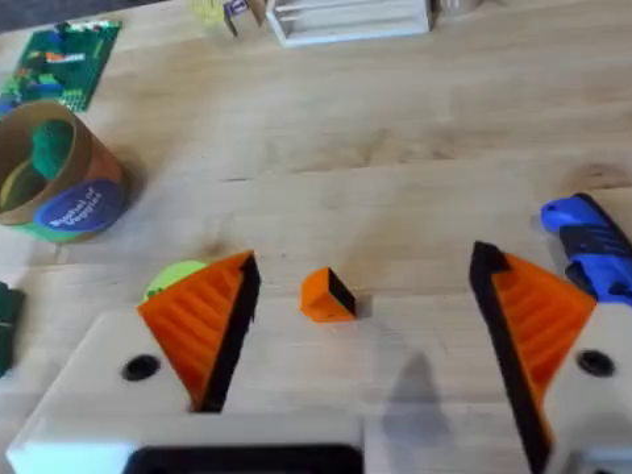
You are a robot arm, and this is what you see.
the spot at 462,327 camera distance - 413 mm.
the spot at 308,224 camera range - 503 mm.
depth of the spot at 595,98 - 457 mm.
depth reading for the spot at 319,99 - 566 mm.
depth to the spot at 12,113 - 560 mm.
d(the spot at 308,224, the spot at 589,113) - 300 mm.
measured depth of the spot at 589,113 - 453 mm.
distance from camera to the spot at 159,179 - 593 mm.
